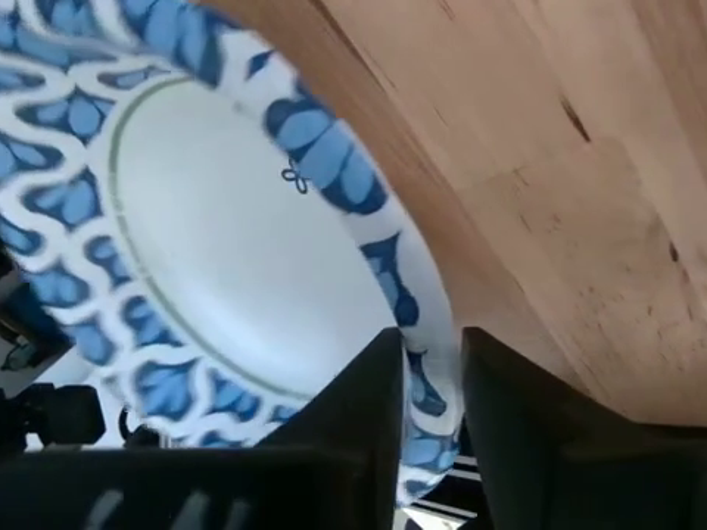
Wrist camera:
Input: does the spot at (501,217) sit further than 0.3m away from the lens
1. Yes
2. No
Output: 2.
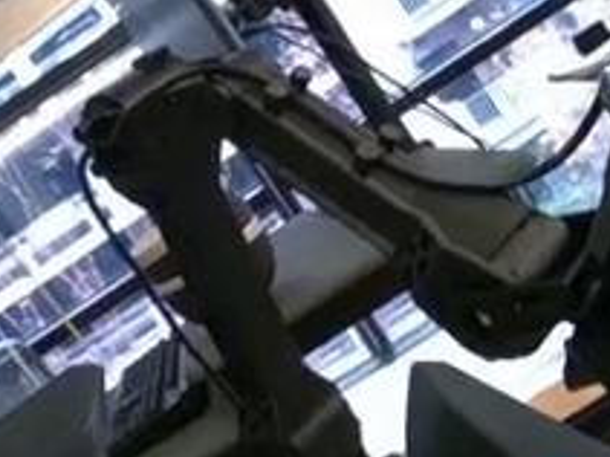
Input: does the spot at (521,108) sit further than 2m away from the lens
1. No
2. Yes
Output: 2.
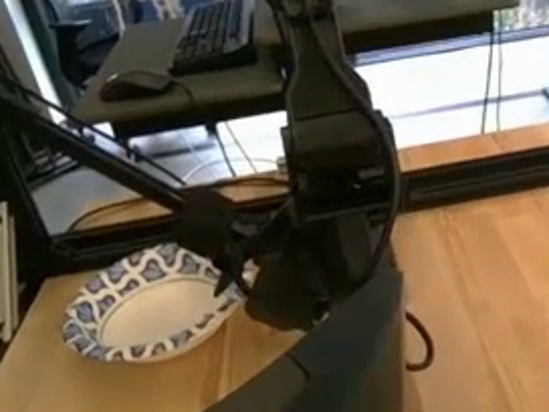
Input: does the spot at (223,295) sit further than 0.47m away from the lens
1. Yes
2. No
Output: 1.
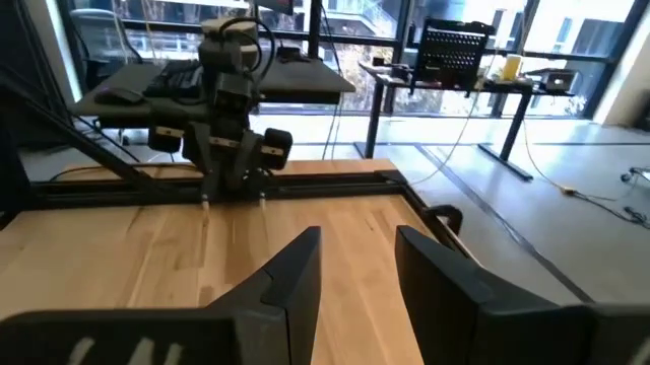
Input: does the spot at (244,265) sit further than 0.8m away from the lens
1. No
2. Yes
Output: 1.
